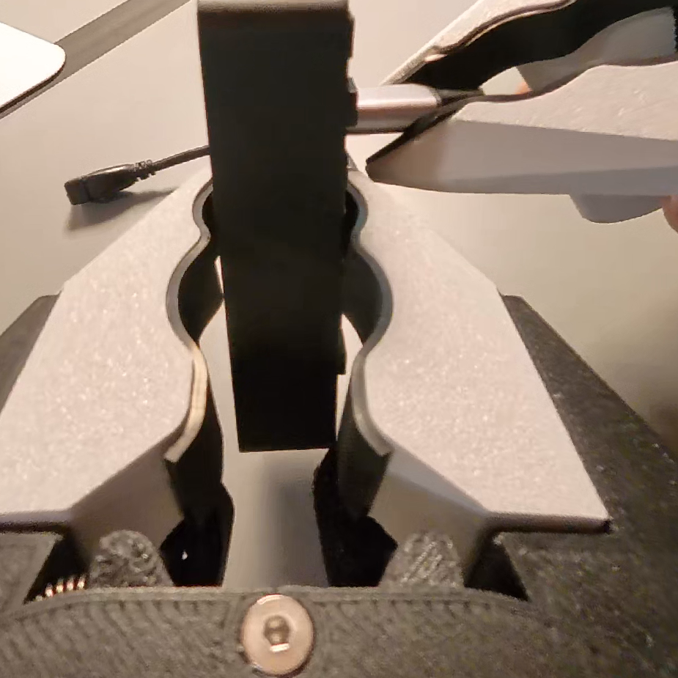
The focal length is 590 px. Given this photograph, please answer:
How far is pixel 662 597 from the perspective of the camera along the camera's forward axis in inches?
2.59

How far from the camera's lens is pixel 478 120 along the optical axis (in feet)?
0.386

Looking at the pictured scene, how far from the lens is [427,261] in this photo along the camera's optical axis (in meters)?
0.103

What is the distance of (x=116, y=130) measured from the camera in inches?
11.57

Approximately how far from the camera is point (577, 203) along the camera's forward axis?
14.9 centimetres

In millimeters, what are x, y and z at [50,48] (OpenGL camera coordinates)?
(-189, 190, -340)

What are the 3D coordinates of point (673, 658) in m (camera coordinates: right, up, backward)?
(0.029, -0.027, -0.062)

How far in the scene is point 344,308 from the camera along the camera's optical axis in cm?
11.4

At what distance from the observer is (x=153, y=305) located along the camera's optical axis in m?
0.090

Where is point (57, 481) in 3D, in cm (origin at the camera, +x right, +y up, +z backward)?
(-3.2, -1.5, -6.8)

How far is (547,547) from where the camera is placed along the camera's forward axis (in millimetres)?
68

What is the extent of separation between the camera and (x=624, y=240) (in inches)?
9.15
